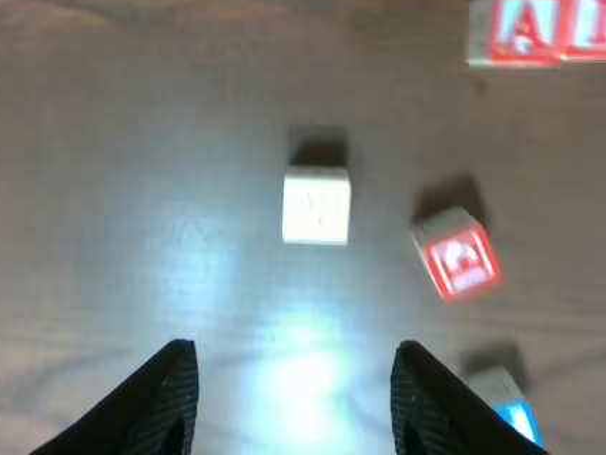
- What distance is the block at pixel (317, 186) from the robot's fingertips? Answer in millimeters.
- 124 mm
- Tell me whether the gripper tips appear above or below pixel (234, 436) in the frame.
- above
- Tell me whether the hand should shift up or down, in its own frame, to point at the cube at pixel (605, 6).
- up
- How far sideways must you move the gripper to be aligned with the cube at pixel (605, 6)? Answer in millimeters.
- 130 mm to the right
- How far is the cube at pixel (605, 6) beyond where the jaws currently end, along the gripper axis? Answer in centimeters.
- 13 cm
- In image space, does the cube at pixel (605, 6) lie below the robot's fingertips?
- no
